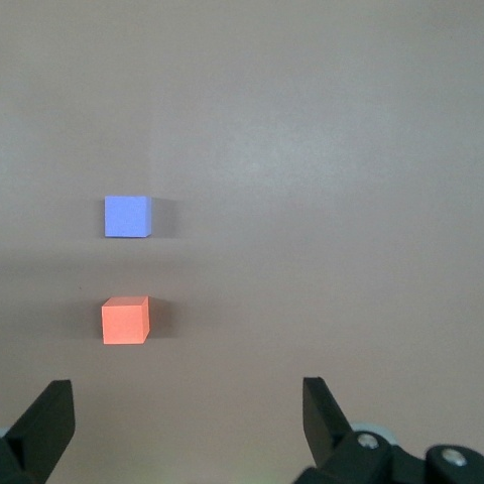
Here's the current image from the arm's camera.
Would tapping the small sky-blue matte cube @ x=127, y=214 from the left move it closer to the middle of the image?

Yes

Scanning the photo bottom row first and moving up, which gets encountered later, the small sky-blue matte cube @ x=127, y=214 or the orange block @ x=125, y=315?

The small sky-blue matte cube

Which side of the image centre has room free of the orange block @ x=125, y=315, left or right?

Right

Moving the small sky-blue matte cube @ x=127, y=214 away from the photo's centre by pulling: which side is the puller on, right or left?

Left

